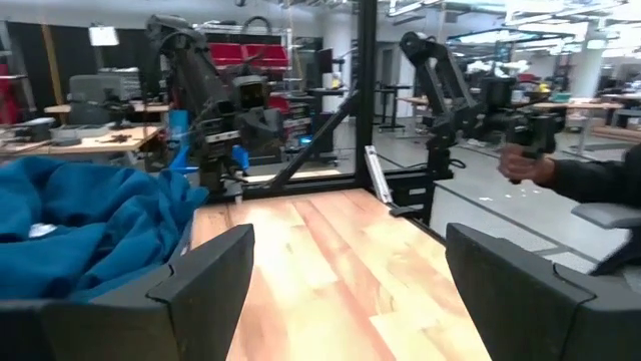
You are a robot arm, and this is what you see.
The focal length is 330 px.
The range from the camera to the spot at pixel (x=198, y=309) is 6.8 centimetres.
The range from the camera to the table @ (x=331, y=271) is 46.3 centimetres.
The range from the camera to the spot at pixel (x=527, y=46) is 468.6 centimetres.
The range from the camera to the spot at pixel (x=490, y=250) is 8.3 centimetres.
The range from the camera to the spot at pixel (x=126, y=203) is 31.2 centimetres.
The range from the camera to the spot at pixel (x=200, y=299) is 6.9 centimetres.
